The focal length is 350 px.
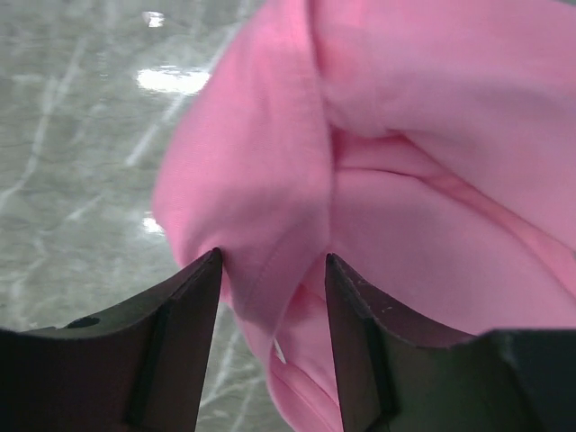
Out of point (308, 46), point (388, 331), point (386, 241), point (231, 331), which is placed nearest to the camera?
point (388, 331)

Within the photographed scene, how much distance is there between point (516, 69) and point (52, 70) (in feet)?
0.668

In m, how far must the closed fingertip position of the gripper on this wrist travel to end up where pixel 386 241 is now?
0.052

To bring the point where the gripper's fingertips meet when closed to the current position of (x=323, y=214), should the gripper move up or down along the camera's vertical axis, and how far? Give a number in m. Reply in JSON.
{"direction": "up", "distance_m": 0.019}

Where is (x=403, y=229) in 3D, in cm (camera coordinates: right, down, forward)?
(5.2, 0.5, 15.8)

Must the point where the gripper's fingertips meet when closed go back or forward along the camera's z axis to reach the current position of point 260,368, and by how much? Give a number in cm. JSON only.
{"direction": "forward", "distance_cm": 5.2}

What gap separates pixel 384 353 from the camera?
0.060 meters

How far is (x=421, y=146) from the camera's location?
148mm

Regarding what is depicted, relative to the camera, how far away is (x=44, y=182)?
175 millimetres

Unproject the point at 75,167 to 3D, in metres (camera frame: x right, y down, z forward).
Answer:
(-0.105, -0.025, 0.172)

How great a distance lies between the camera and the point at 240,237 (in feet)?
0.500

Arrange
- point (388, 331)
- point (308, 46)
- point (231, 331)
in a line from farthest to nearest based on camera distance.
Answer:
point (231, 331) > point (308, 46) > point (388, 331)

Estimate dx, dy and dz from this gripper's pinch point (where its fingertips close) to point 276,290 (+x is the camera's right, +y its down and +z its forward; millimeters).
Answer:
(1, 14, 8)

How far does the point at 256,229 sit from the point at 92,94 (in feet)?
0.329

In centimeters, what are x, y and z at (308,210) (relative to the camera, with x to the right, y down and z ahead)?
(0.9, -0.3, 15.0)

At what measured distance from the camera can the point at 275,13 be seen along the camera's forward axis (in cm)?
13.7

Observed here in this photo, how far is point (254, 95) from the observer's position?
142mm

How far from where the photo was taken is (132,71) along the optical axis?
0.520 ft

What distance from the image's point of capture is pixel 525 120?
0.142 metres

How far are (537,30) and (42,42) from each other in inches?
8.42

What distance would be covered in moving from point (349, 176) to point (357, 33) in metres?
0.058

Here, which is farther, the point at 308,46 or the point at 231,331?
the point at 231,331

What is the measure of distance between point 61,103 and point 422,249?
0.181 m

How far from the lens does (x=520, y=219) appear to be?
15.8 centimetres

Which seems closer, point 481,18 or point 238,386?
point 481,18

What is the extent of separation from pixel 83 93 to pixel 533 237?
0.219m

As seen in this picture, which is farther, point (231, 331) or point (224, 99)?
point (231, 331)
